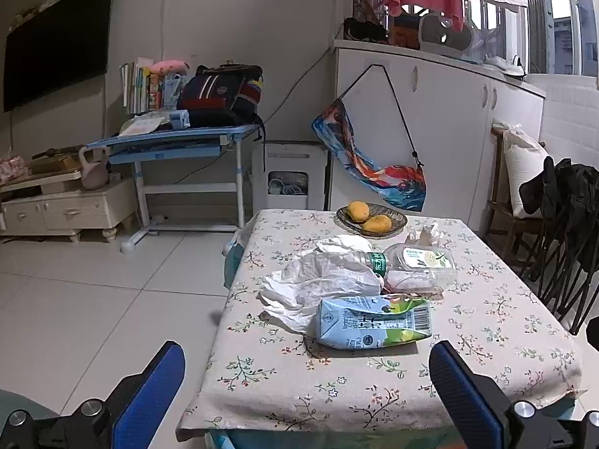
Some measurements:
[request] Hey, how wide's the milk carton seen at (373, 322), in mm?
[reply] 60 mm
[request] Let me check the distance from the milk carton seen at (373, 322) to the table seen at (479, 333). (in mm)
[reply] 164 mm
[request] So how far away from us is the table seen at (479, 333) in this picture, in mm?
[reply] 351 mm
